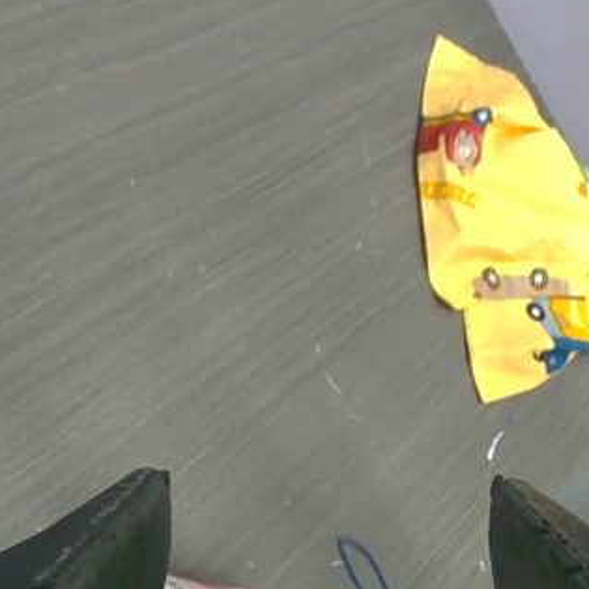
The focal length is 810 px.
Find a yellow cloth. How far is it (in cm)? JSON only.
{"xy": [546, 270], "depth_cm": 65.5}
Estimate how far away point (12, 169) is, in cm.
43.4
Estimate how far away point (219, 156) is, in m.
0.517
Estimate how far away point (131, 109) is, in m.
0.486
